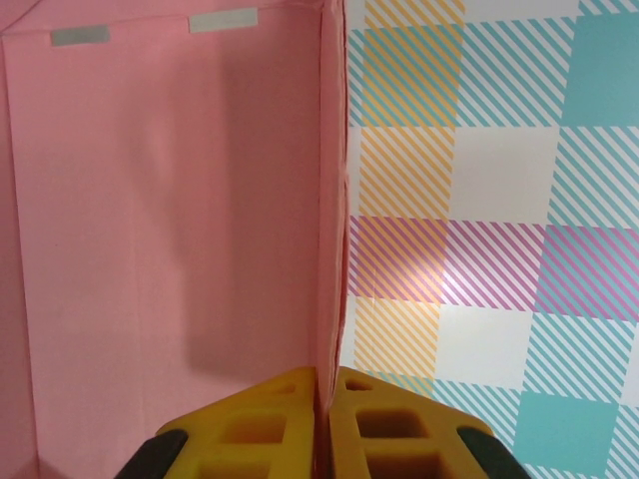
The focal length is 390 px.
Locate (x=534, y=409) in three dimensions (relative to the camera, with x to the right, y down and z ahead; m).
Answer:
(0.225, 0.173, 0.398)

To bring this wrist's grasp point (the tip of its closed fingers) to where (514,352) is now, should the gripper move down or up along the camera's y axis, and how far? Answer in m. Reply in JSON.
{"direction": "down", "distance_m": 0.077}

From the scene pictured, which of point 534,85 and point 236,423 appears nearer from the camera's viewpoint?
point 236,423

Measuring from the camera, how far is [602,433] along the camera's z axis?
38.5cm

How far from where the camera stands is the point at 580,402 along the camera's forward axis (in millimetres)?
385

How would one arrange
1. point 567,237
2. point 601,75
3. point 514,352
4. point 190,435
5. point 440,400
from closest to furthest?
point 190,435 < point 601,75 < point 567,237 < point 514,352 < point 440,400

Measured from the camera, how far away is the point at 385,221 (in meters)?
0.39

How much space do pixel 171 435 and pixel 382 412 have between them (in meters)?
0.04

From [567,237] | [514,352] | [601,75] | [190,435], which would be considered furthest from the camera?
[514,352]

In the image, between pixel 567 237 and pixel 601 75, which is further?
pixel 567 237

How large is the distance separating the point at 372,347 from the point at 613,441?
0.25m

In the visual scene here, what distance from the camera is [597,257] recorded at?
351 mm

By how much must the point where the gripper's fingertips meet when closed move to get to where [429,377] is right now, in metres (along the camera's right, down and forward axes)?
(0.122, 0.111, 0.325)

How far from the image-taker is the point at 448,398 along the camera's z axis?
0.42 metres

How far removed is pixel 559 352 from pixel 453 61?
0.29 metres

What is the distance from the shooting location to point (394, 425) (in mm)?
72

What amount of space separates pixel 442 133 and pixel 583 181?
12.8 cm

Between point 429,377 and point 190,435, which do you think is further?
point 429,377

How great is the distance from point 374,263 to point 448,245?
7.4 cm

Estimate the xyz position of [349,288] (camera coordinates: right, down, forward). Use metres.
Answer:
(0.037, 0.051, 0.415)

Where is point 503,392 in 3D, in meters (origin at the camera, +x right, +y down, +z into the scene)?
(0.195, 0.157, 0.402)

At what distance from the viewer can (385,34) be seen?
1.140ft

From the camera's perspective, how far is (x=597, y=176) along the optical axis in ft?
1.10

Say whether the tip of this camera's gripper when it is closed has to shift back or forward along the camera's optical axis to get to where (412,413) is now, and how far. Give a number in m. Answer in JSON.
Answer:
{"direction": "back", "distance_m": 0.023}

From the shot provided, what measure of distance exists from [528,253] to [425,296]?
0.340 ft

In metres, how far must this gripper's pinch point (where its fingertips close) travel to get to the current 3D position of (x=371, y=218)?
0.31

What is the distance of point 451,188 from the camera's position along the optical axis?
36.7 cm
